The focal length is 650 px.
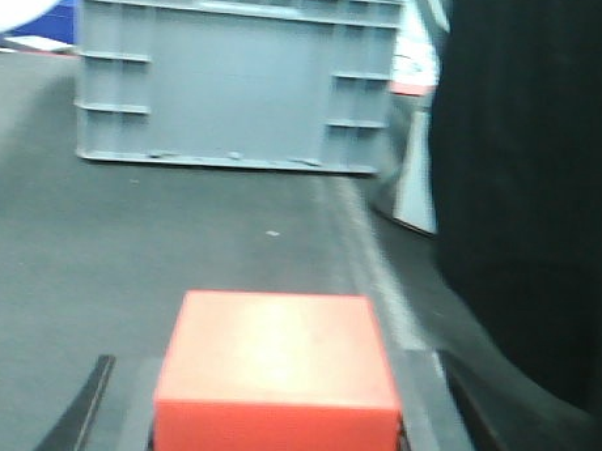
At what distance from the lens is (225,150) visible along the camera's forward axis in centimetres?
85.2

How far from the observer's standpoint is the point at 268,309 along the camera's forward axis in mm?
107

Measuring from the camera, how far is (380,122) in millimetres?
881

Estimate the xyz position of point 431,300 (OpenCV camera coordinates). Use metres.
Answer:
(0.123, 0.071, 0.621)

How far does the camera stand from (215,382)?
8.8 centimetres

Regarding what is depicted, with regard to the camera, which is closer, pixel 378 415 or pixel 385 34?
pixel 378 415

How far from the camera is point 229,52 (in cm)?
80.6

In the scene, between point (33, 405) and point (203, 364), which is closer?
point (203, 364)

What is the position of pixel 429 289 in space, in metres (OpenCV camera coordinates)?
(0.125, 0.063, 0.640)

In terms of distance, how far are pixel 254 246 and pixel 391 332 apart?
0.617 ft

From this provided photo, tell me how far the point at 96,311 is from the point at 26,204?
0.235 metres

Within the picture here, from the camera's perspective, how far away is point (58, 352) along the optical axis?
0.474 m

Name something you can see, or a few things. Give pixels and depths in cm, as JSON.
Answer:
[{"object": "grey crate", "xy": [227, 85], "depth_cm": 82.0}, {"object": "magnetic block", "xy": [276, 430], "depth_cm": 8.6}]

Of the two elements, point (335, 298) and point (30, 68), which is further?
point (30, 68)

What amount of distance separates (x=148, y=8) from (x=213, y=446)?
758mm

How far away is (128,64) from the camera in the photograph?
787 mm

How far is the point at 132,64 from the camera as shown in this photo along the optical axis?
787mm

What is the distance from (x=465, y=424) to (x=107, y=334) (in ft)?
1.483
